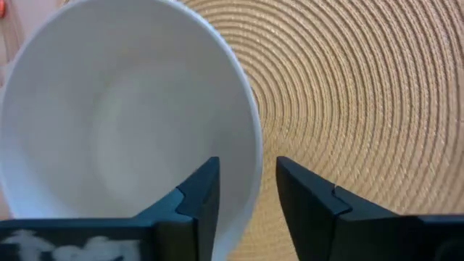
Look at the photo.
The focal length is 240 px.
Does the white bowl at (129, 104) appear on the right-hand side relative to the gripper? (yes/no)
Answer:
no
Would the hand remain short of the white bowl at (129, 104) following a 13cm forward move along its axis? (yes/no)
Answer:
no
